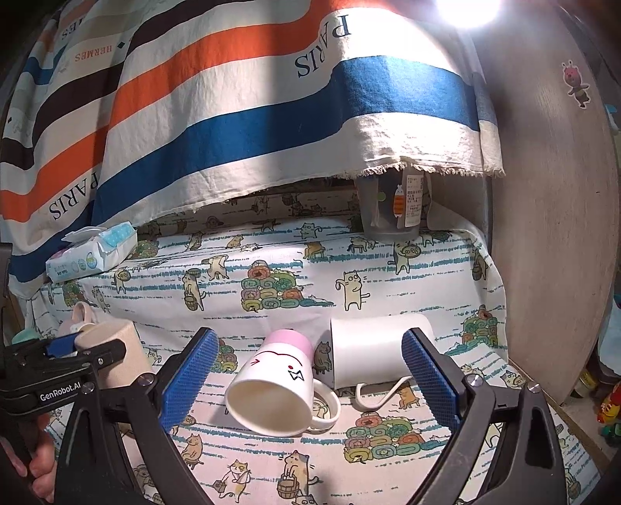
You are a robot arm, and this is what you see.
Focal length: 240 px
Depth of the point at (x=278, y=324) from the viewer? 292 millimetres
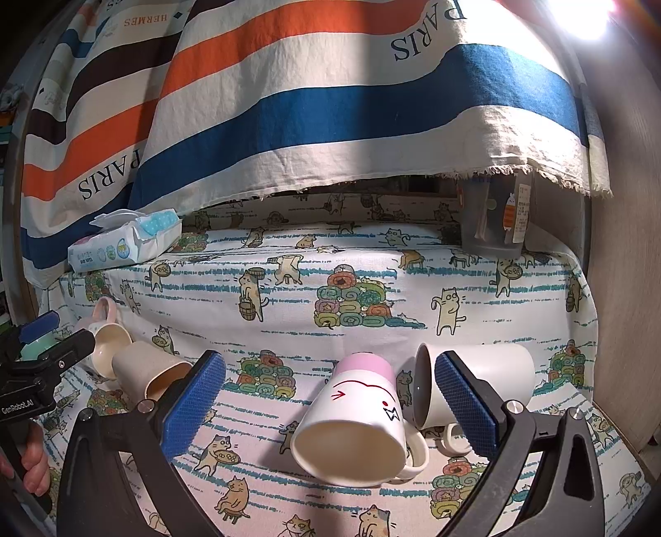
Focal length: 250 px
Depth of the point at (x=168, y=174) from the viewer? 286 millimetres
